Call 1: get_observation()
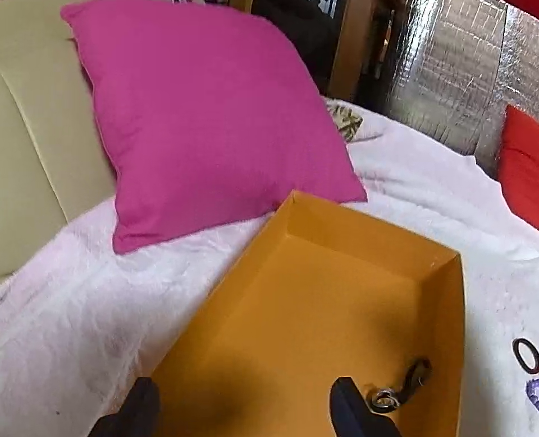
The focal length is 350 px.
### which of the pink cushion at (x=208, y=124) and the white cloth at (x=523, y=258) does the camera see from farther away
the white cloth

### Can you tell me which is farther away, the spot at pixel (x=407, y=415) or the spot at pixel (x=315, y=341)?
the spot at pixel (x=315, y=341)

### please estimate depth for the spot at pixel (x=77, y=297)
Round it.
29 centimeters

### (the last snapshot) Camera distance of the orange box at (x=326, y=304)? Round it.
33 centimeters

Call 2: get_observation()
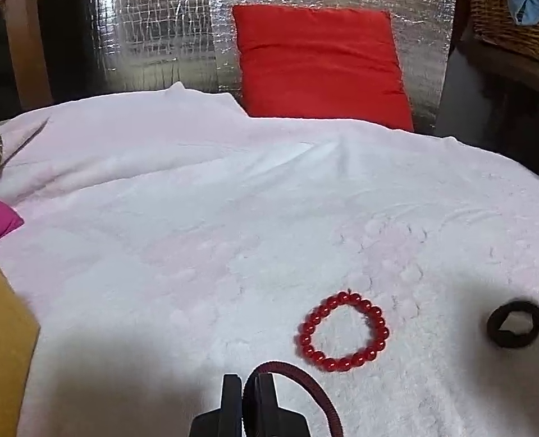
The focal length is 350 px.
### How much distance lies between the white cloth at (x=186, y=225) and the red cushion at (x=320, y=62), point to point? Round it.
59 centimeters

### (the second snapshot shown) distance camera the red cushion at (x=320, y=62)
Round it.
74 centimeters

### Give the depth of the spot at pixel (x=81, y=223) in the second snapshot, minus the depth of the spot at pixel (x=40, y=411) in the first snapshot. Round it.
14 centimeters

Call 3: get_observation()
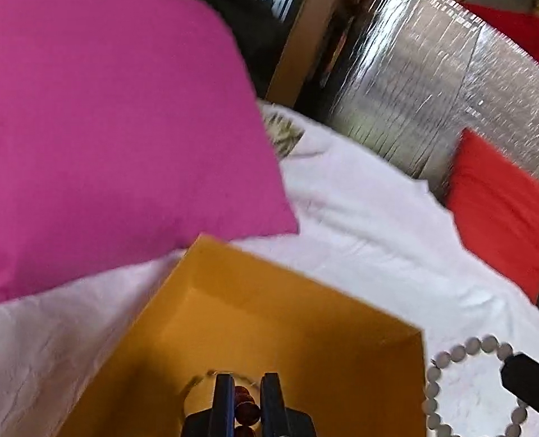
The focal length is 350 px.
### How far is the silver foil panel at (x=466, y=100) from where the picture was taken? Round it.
86 centimeters

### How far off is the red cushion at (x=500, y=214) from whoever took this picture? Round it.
79 centimeters

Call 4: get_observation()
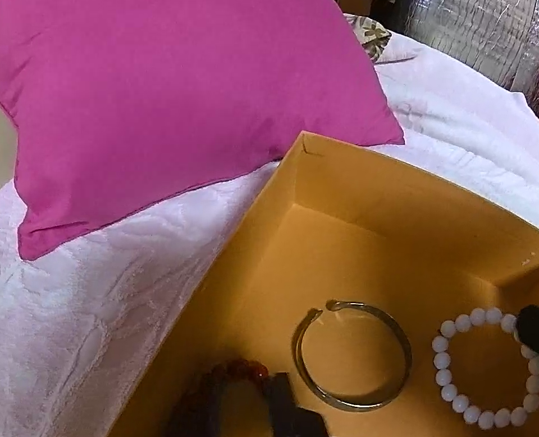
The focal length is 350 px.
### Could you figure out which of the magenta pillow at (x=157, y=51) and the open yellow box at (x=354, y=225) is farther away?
the open yellow box

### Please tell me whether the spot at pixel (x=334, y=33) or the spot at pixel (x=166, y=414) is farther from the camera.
the spot at pixel (x=334, y=33)

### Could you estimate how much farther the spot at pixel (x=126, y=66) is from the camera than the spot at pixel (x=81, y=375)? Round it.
4 centimeters

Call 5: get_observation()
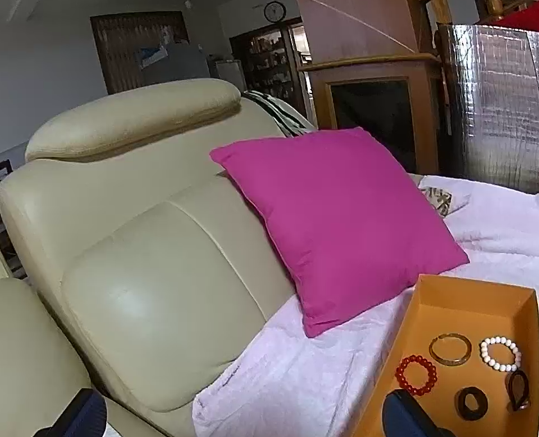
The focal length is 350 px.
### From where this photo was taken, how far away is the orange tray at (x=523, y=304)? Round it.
42 centimeters

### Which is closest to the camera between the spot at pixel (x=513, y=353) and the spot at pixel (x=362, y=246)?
the spot at pixel (x=513, y=353)

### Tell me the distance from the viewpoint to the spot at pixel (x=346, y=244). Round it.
54 centimeters

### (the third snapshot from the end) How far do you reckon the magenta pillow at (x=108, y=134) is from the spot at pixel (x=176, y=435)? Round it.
23 centimeters

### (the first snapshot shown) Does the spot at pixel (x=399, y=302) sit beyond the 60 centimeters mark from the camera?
no

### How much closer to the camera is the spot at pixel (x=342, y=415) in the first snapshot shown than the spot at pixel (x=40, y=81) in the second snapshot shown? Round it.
56 centimeters

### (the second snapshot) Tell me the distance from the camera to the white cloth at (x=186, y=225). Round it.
33 centimeters

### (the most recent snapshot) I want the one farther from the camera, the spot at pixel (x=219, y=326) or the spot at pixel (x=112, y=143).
the spot at pixel (x=112, y=143)

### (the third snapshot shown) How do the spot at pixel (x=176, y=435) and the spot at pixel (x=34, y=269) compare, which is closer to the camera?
the spot at pixel (x=176, y=435)

